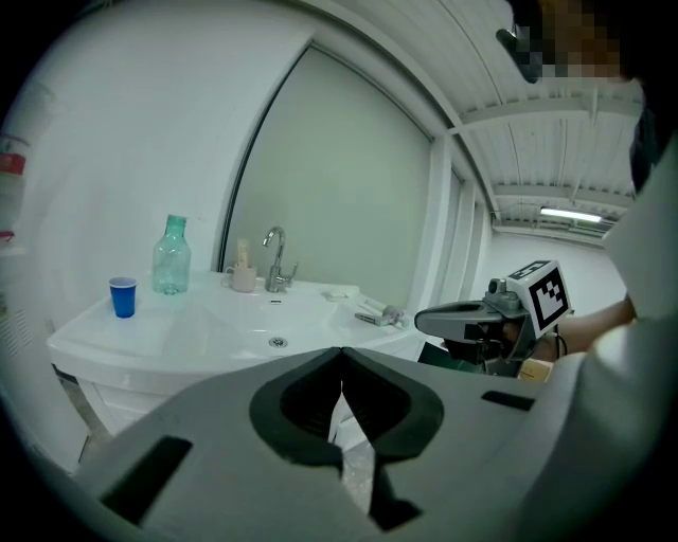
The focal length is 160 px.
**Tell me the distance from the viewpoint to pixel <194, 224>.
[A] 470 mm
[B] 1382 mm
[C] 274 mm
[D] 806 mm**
A

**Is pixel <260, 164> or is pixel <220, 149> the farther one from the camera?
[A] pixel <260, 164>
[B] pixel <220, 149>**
A

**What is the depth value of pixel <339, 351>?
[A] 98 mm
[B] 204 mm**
A

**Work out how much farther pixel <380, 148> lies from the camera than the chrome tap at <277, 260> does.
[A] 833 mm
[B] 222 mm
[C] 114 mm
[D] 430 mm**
D

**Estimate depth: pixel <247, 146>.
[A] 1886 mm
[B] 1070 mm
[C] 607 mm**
C

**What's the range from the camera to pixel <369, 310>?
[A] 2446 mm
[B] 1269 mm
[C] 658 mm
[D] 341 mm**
C

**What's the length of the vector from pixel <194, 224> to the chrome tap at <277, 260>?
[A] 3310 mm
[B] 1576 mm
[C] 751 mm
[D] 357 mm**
D

